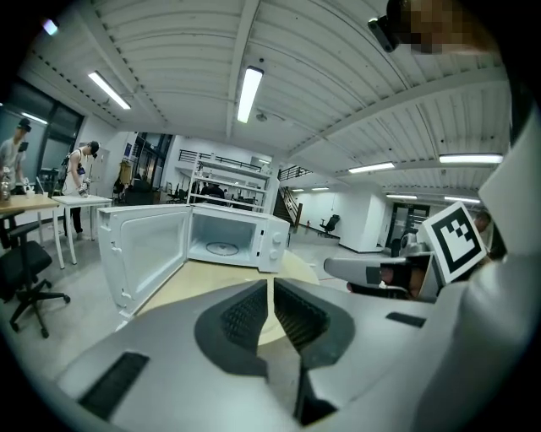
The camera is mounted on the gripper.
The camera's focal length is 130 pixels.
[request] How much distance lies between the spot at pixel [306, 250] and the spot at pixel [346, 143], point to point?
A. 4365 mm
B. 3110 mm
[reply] B. 3110 mm
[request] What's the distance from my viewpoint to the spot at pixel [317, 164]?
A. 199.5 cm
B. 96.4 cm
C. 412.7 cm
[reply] C. 412.7 cm
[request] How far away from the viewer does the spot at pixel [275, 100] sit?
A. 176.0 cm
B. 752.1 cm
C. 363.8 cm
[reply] A. 176.0 cm
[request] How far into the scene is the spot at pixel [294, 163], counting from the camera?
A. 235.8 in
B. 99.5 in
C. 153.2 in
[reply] C. 153.2 in
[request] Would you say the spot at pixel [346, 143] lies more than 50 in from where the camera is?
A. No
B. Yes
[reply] B. Yes
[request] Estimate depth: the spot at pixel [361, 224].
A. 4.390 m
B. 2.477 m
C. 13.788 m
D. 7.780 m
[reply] A. 4.390 m
